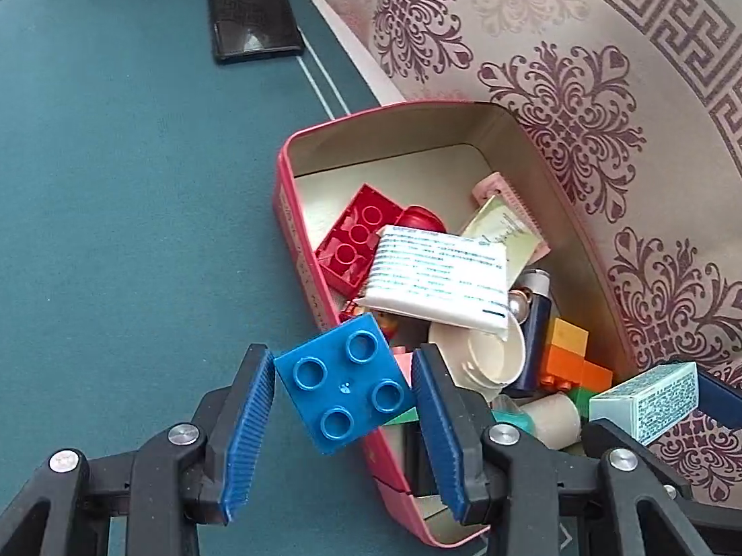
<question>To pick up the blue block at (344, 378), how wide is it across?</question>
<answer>~31 millimetres</answer>
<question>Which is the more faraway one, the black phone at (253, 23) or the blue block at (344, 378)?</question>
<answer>the black phone</answer>
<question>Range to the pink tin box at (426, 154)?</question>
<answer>~306 millimetres</answer>
